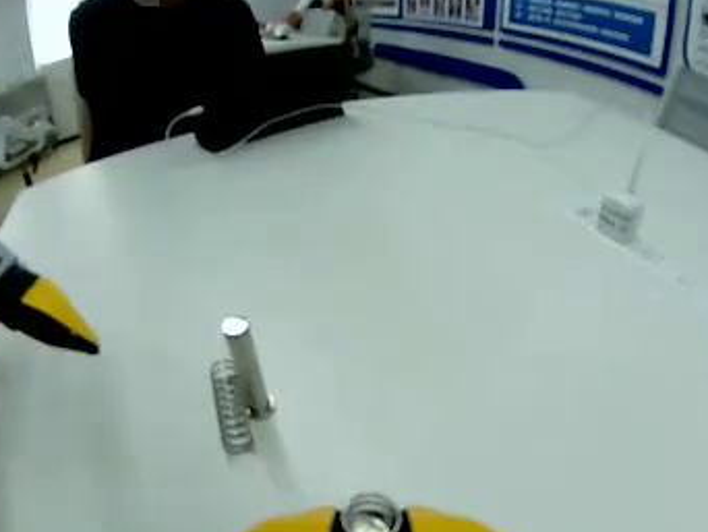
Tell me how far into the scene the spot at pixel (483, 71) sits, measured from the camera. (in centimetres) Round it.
271 centimetres.
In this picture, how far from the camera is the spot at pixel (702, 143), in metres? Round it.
1.26 metres.
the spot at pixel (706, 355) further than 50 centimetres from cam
Nope.
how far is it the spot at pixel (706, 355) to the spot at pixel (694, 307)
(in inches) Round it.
2 inches.
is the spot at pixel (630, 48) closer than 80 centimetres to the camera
Nope.
